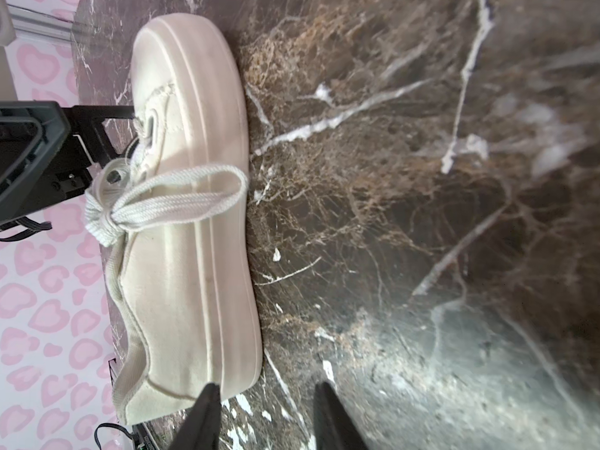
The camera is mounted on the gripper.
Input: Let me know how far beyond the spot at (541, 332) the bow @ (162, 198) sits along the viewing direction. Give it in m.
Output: 0.057 meters
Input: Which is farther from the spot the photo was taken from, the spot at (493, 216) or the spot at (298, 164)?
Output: The spot at (298, 164)
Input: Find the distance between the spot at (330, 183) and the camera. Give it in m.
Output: 0.148 meters
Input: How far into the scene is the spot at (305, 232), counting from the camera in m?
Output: 0.163 meters
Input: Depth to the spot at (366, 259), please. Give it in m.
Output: 0.139 meters
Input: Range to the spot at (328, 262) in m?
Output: 0.155 meters
